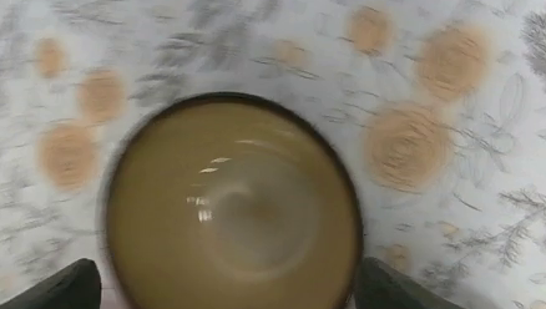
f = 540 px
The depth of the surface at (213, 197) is 27 centimetres.
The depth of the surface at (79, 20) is 29 centimetres.
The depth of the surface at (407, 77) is 25 centimetres.
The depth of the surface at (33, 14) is 30 centimetres.
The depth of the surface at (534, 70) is 24 centimetres.
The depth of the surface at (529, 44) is 24 centimetres.
